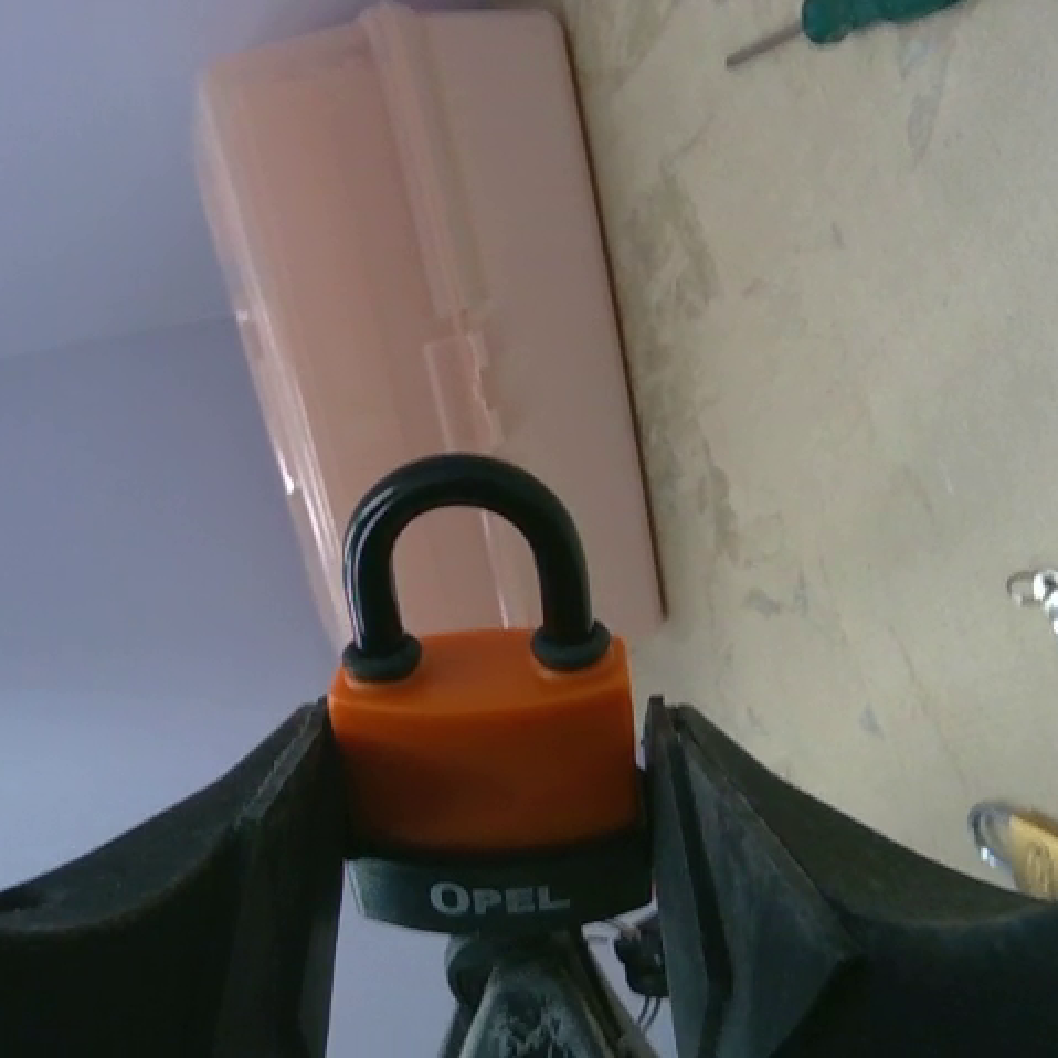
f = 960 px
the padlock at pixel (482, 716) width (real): 1.6 in
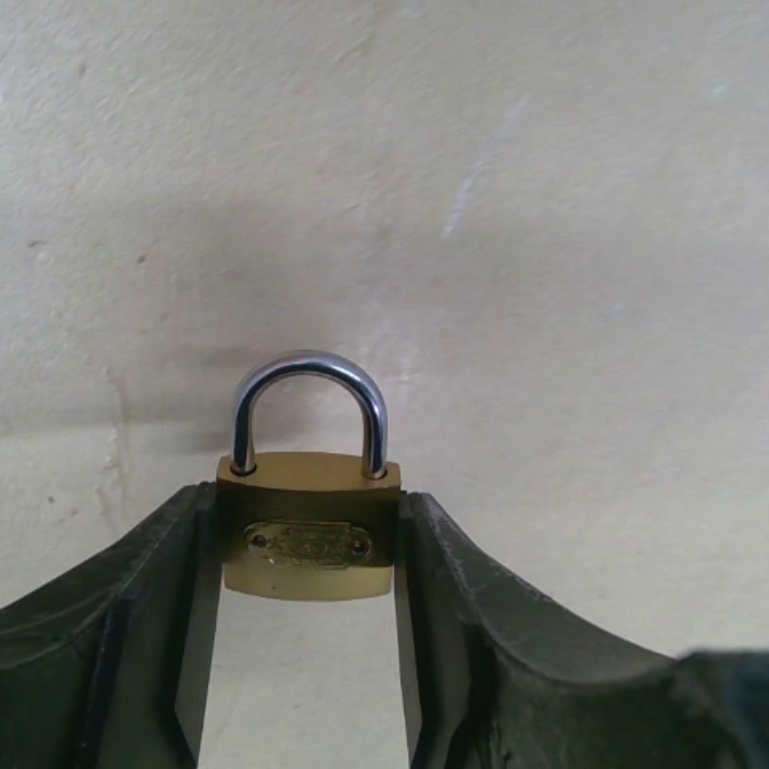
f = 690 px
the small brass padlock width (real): 1.4 in
